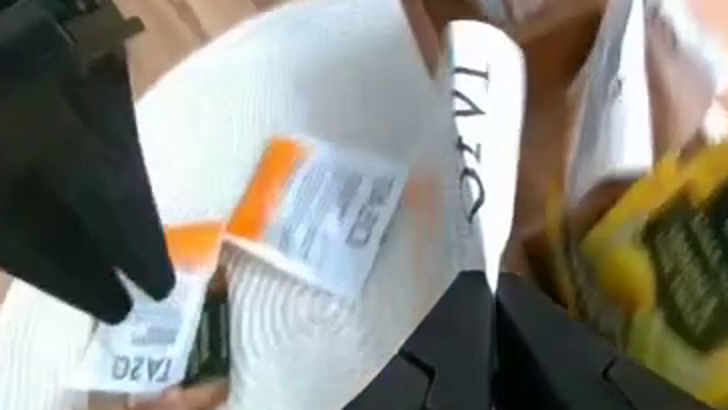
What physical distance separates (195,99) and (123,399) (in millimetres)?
163

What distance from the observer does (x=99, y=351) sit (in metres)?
0.326

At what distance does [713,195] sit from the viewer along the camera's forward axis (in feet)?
0.570

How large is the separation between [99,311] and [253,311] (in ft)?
0.353

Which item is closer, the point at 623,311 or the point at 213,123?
the point at 623,311

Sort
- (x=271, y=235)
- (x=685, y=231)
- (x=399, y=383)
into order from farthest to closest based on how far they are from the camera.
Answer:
(x=271, y=235)
(x=685, y=231)
(x=399, y=383)

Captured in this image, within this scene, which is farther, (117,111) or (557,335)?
(117,111)

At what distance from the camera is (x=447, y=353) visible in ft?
0.241

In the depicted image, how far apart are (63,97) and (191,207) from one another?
0.551 feet

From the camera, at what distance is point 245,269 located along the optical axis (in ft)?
1.024

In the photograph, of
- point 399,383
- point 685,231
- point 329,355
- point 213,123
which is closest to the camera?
point 399,383

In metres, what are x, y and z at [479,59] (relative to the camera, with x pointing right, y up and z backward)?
(0.022, 0.028, -0.121)

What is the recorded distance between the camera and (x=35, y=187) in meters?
0.191

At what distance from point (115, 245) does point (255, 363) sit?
0.118 m

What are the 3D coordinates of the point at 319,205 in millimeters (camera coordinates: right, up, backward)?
(-20, 0, -309)

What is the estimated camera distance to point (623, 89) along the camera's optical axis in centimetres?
19.1

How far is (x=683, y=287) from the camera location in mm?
170

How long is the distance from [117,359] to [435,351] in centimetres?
27.9

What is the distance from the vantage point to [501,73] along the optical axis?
4.74 inches

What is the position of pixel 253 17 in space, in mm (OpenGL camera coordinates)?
(-64, 111, -385)

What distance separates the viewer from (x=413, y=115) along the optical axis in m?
0.310

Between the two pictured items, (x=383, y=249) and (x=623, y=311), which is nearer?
(x=623, y=311)
